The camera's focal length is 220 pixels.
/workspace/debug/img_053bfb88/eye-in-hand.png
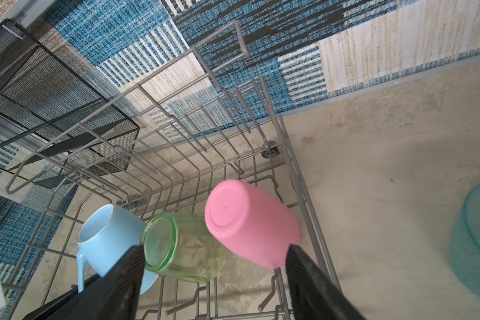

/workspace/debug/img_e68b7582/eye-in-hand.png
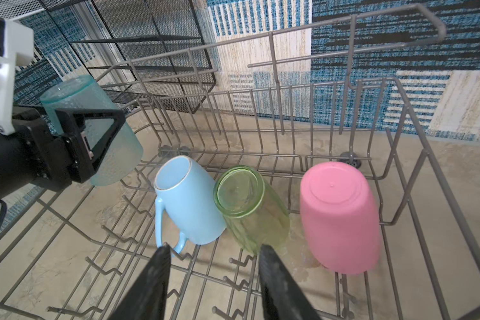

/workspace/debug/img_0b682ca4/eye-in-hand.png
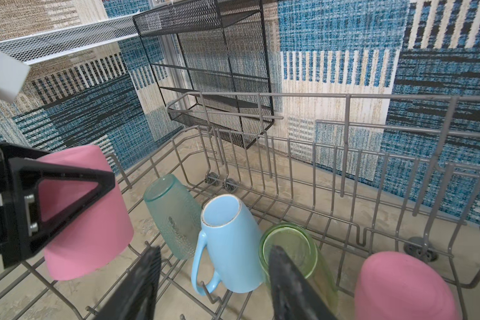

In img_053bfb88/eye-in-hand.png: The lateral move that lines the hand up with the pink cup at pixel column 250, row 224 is 4 centimeters to the right.
